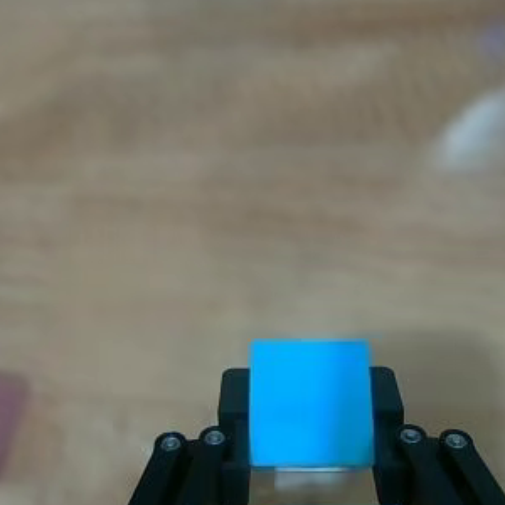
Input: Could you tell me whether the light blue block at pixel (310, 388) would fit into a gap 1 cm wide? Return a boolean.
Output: false
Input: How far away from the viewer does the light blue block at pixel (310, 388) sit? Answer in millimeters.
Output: About 158 mm from the camera.
